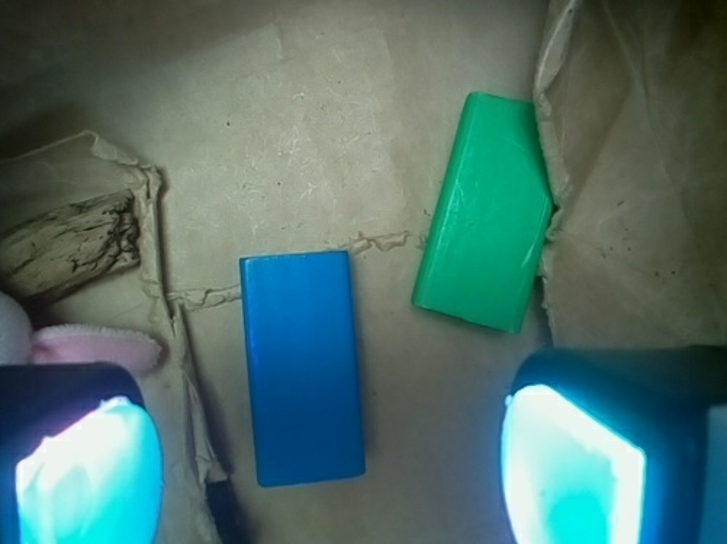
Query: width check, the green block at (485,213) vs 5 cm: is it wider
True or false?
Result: false
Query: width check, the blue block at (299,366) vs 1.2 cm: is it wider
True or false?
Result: true
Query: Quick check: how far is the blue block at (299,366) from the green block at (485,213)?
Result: 6.4 cm
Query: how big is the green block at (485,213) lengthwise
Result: 6.0 cm
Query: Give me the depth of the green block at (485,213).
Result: 12.6 cm
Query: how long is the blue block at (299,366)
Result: 6.0 cm
